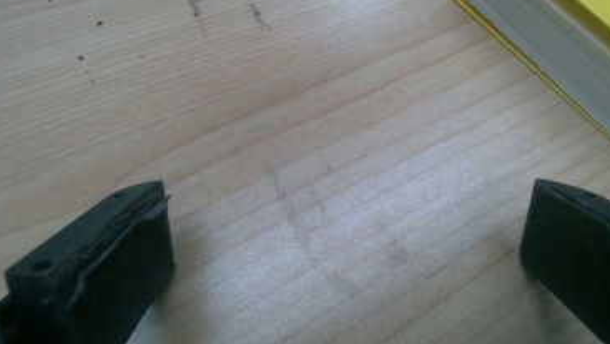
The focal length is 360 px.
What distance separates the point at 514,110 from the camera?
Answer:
Looks like 0.116 meters.
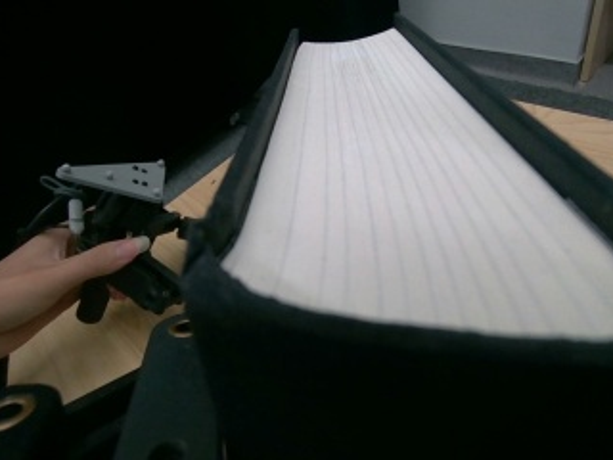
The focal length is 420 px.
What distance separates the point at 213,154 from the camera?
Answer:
Looks like 1.704 meters.
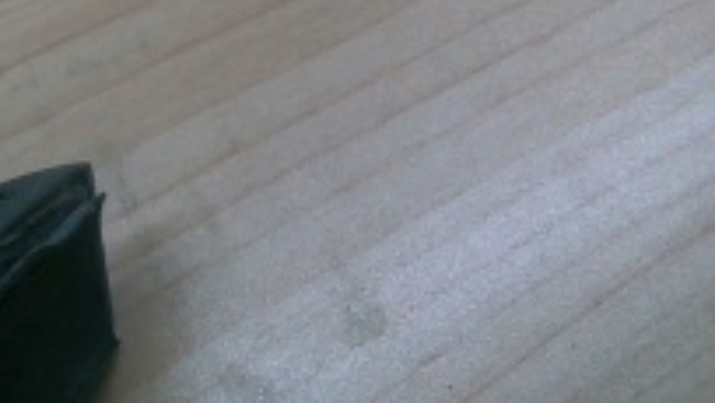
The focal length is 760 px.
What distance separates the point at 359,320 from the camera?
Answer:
Looks like 0.099 meters.
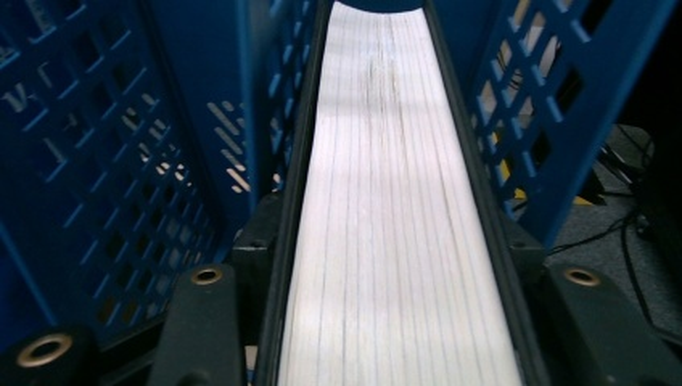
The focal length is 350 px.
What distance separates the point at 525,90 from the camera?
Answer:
Looks like 0.118 meters.
